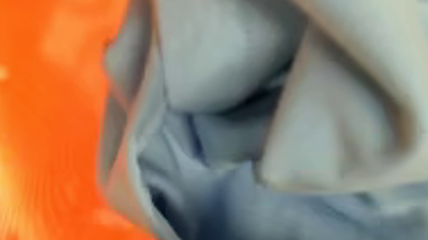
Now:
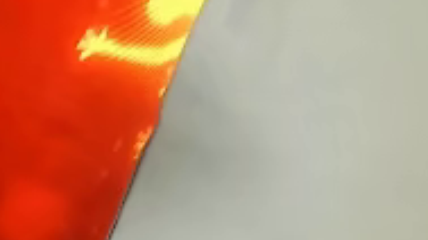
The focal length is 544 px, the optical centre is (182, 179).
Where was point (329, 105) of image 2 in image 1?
out of view
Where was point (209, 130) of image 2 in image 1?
out of view
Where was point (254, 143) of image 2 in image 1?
out of view
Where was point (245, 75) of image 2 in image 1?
out of view
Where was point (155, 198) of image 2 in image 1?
out of view
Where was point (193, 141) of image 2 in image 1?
out of view
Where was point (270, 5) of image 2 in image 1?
out of view
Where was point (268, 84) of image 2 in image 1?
out of view
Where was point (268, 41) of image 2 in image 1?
out of view
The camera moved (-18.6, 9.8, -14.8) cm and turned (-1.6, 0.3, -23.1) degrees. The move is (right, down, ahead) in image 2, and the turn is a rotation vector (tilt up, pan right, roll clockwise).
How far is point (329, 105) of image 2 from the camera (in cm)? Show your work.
Same point in image 1: out of view, so can't triangulate
Depth ≈ 31.3 cm
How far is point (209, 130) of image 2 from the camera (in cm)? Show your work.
Same point in image 1: out of view, so can't triangulate
Depth ≈ 27.9 cm
